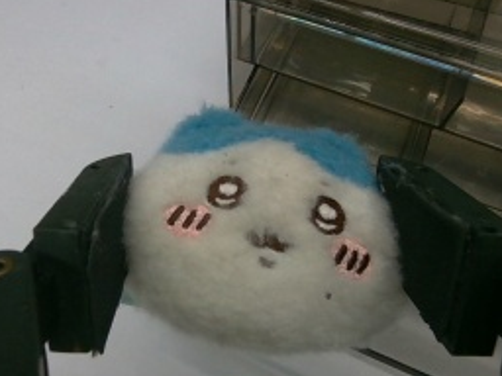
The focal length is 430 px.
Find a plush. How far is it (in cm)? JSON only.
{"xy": [263, 251], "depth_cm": 7.2}
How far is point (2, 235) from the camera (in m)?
0.212
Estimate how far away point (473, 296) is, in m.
0.065
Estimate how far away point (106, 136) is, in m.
0.239
